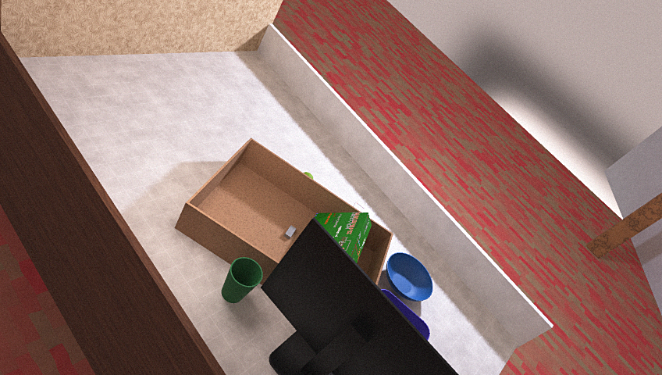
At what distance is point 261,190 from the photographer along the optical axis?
156.0 centimetres

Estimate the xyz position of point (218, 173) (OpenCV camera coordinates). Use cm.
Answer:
(-34.4, -4.2, 135.5)

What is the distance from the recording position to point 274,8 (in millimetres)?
2030

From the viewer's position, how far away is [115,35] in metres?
1.598

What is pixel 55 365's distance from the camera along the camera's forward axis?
57.58 inches

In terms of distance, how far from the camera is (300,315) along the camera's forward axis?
1.151 m

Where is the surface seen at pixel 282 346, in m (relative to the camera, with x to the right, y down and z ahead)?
(-0.132, 0.429, 1.200)

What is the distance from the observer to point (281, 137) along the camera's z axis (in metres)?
1.819

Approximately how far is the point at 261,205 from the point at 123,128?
510mm

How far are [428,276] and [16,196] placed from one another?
1.483m

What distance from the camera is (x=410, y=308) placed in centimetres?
153.8

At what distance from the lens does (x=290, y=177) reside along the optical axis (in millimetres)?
1567

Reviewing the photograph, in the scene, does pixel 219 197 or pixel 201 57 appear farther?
pixel 201 57

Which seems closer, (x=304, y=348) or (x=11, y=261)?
(x=304, y=348)

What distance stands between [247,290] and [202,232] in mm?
226

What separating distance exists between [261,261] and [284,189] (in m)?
0.406

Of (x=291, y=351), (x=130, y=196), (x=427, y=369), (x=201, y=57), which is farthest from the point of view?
(x=201, y=57)
